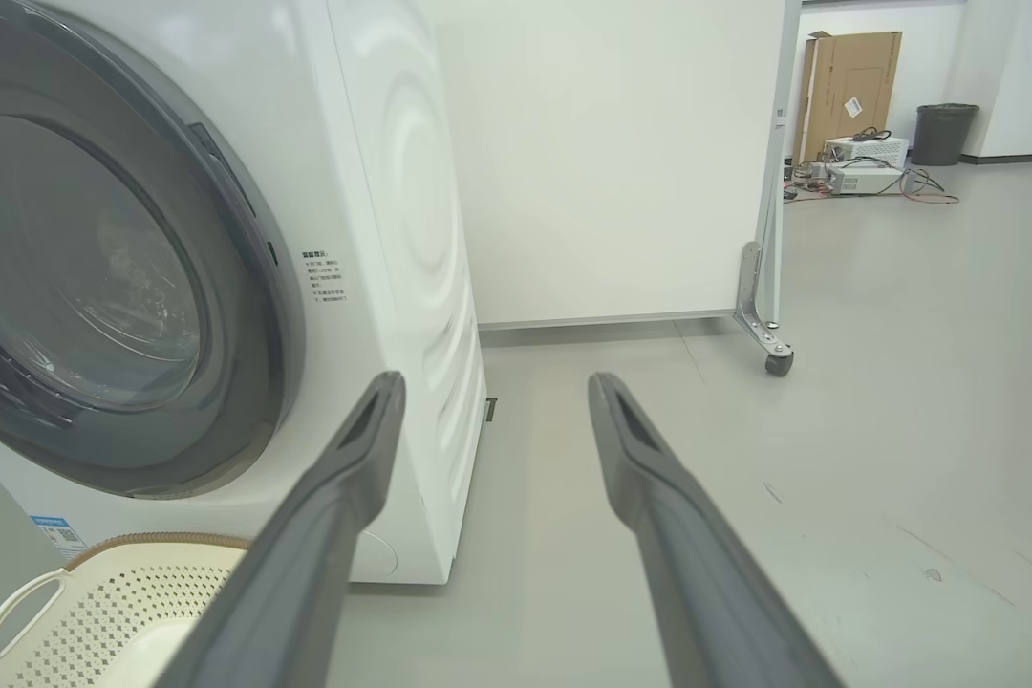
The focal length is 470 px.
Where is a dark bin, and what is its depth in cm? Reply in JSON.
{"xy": [943, 120], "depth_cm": 206.4}
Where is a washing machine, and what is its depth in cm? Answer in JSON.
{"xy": [161, 227], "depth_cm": 37.6}
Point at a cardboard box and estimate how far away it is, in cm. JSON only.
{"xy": [849, 60], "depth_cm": 212.4}
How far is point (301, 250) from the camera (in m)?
0.383
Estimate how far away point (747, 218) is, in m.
0.933
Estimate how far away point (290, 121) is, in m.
0.334
